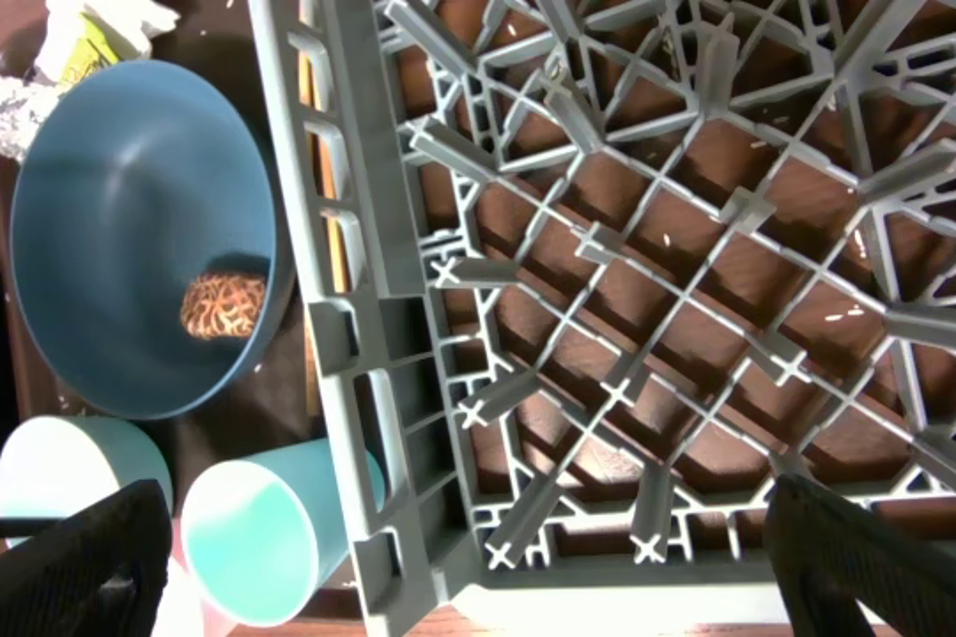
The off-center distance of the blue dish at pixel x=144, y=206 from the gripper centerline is 223 mm left.
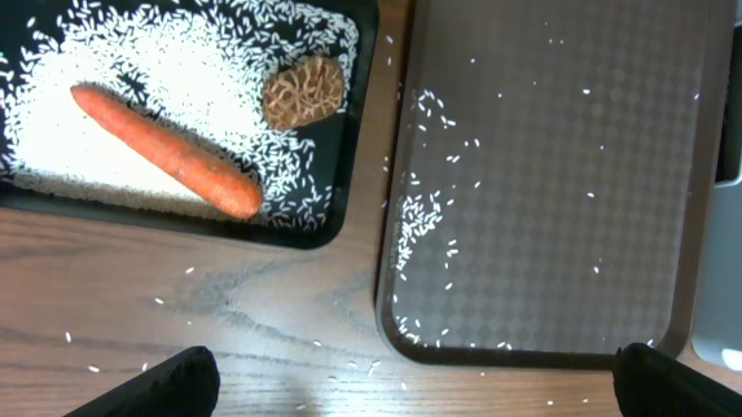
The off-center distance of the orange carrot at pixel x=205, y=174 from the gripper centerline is 138 mm left.
